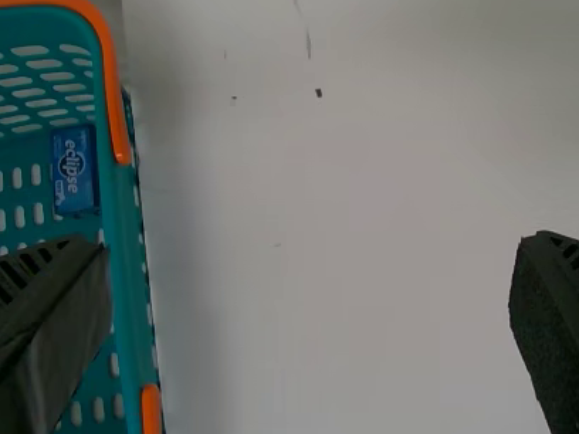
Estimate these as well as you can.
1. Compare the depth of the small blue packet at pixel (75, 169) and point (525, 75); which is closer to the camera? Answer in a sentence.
Point (525, 75) is the nearer one.
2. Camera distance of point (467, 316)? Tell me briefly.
About 345 mm.
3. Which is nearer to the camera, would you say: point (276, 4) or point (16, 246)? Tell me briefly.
Point (276, 4), it seems.
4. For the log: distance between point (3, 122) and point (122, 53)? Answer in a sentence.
I'd say 168 mm.
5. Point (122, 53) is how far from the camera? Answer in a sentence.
That's 400 mm.
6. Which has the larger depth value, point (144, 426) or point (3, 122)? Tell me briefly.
Point (3, 122), I'd say.
